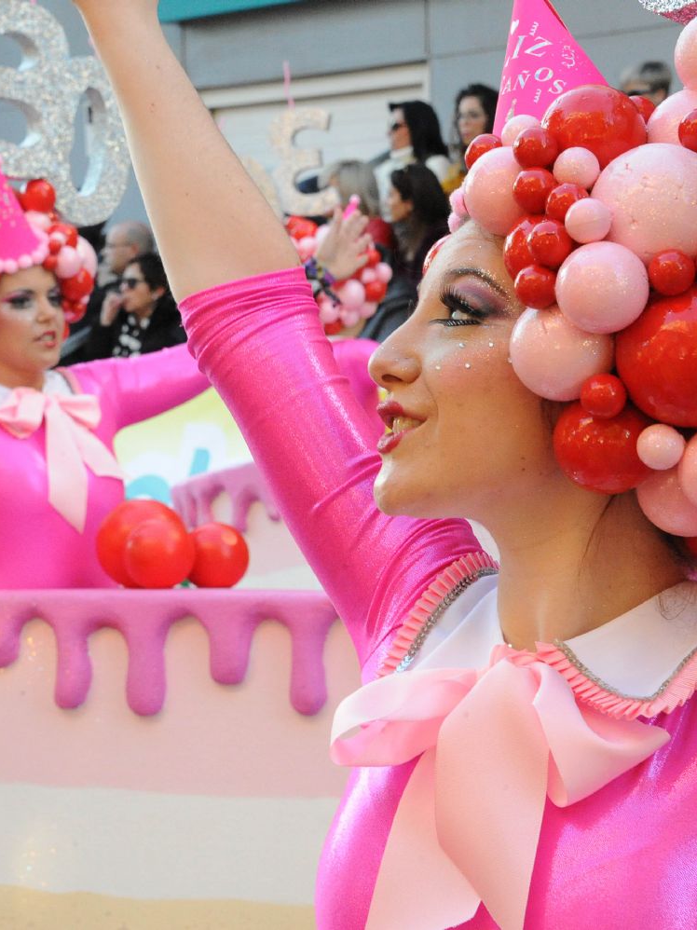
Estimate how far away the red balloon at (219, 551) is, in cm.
315.2
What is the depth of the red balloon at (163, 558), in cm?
299.0
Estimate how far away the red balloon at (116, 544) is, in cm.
309.4
